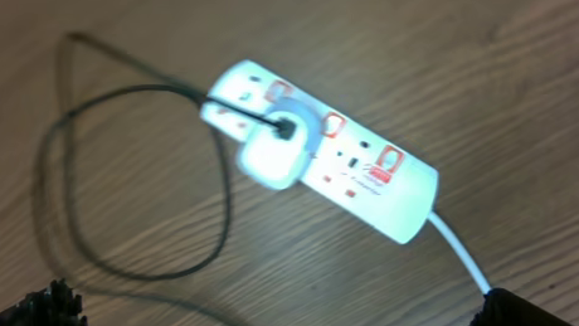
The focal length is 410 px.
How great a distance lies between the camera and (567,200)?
322 mm

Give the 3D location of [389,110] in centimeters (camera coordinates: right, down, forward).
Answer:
(8.5, -4.5, 34.9)

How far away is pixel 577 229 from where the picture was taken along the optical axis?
12.62 inches

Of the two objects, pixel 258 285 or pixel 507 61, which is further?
pixel 258 285

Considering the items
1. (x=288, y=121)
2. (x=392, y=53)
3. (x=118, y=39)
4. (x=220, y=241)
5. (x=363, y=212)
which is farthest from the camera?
(x=118, y=39)

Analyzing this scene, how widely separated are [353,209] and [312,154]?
0.180ft

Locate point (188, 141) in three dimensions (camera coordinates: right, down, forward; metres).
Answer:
(-0.095, -0.020, 0.384)

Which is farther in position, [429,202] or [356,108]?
[356,108]

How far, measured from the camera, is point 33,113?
41.8 cm

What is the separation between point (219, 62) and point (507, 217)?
11.09 inches

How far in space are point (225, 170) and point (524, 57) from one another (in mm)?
269

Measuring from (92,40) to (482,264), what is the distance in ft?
1.37

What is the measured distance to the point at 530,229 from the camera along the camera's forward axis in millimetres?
327

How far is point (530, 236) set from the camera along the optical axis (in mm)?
327

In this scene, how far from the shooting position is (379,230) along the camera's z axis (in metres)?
0.35

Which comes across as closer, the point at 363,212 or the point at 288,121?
the point at 288,121

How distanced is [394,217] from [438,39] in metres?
0.15

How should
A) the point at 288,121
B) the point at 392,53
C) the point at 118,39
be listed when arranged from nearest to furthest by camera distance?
1. the point at 288,121
2. the point at 392,53
3. the point at 118,39

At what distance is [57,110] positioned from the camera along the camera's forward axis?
1.353ft

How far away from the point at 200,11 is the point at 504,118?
0.933 feet

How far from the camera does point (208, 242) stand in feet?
1.24

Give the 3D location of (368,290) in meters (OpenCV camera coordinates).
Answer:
(0.067, 0.109, 0.351)

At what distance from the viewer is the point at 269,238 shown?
1.205 feet
